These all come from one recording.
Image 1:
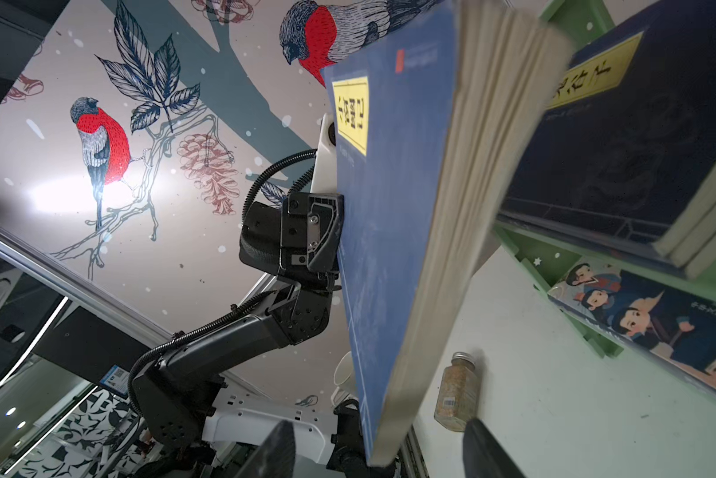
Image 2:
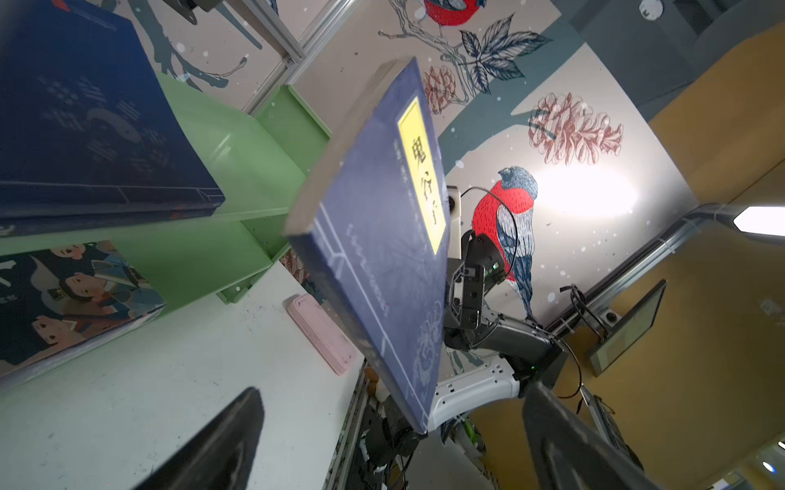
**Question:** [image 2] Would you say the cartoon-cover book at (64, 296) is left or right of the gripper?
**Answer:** left

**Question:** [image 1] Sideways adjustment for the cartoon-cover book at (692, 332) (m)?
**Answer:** right by 0.23

